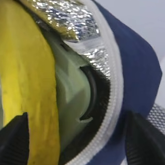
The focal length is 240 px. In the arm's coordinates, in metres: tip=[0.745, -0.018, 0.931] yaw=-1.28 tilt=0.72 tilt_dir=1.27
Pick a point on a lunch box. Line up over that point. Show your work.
Lunch box: pixel (70, 91)
Spot straight below the gripper: (153, 101)
Offset right in the image ≈ -0.043 m
Offset up in the image ≈ 0.012 m
Image right, in the arm's axes = (cos(yaw), sin(yaw)) = (cos(-1.28), sin(-1.28)) = (0.287, -0.958)
Image up, in the arm's axes = (-sin(yaw), cos(yaw)) = (0.958, 0.287)
Move = offset right × image right + offset up × image up = -0.043 × (0.287, -0.958) + 0.012 × (0.958, 0.287) = (-0.001, 0.045) m
Target = tip + move = (0.745, -0.018) + (-0.001, 0.045) = (0.744, 0.027) m
Distance to move = √((-0.001)² + 0.045²) = 0.045 m
Lined up before the move (within 0.02 m)? 0.045 ≥ 0.02, so no
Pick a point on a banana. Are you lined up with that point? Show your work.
Banana: pixel (25, 93)
Spot straight below the gripper: (153, 101)
Offset right in the image ≈ -0.057 m
Offset up in the image ≈ 0.013 m
Image right, in the arm's axes = (cos(yaw), sin(yaw)) = (cos(-1.28), sin(-1.28)) = (0.287, -0.958)
Image up, in the arm's axes = (-sin(yaw), cos(yaw)) = (0.958, 0.287)
Move = offset right × image right + offset up × image up = -0.057 × (0.287, -0.958) + 0.013 × (0.958, 0.287) = (-0.004, 0.058) m
Target = tip + move = (0.745, -0.018) + (-0.004, 0.058) = (0.741, 0.040) m
Distance to move = √((-0.004)² + 0.058²) = 0.058 m
Lined up (within 0.02 m)? 0.058 ≥ 0.02, so no
